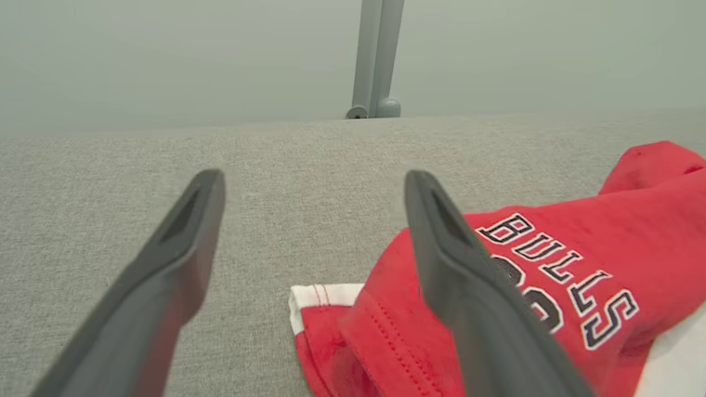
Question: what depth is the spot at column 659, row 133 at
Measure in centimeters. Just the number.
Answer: 45.3

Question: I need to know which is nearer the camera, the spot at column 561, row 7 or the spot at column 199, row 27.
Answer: spot at column 199, row 27

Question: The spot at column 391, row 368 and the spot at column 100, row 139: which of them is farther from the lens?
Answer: spot at column 100, row 139

